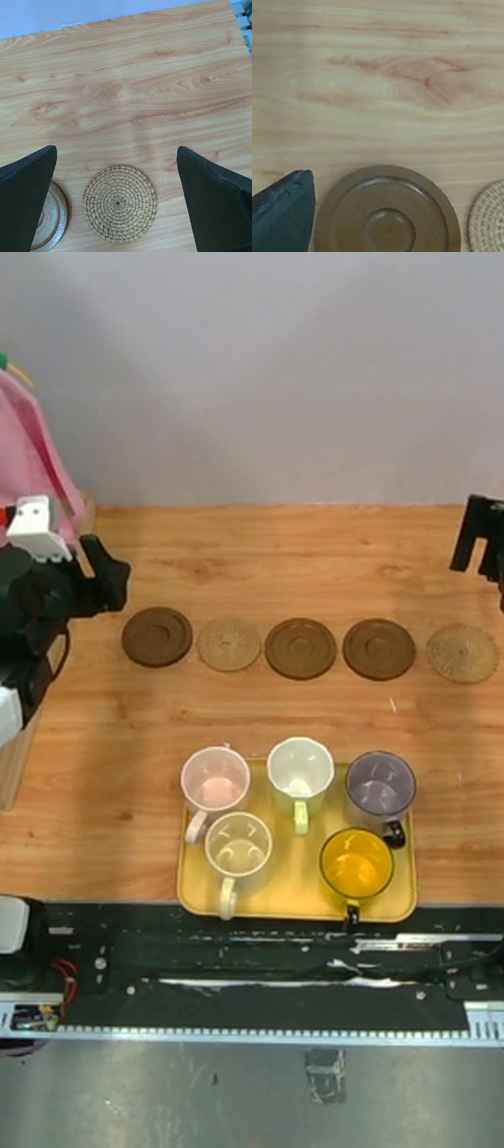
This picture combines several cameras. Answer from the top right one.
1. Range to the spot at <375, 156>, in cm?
It's about 39.7 centimeters away.
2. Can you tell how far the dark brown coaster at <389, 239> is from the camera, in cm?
That's 36.0 centimeters.
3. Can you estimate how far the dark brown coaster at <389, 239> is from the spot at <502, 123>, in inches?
They're about 6.1 inches apart.
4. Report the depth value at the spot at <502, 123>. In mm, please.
The camera is 435 millimeters from the spot at <502, 123>.
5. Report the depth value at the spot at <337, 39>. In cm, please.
The depth is 44.5 centimeters.
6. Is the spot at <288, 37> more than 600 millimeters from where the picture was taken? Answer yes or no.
No
